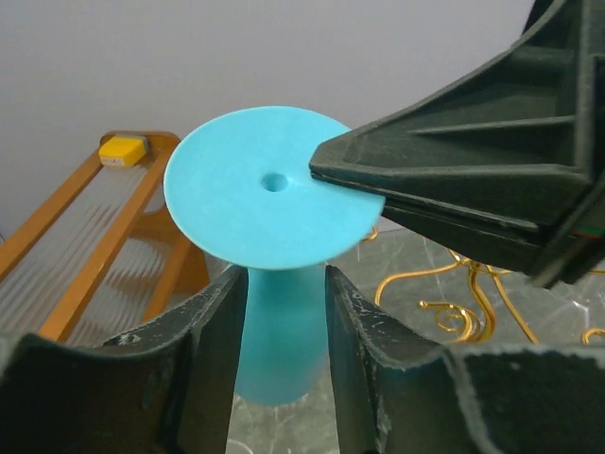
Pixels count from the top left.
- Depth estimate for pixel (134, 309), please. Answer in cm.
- The camera is 47.1 cm from pixel (134, 309).
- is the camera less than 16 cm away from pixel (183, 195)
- yep
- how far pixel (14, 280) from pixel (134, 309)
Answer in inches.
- That's roughly 6.9 in.
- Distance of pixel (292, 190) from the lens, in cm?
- Estimated at 12.5 cm.
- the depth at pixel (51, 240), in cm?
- Its depth is about 35.2 cm.
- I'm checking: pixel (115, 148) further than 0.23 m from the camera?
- yep
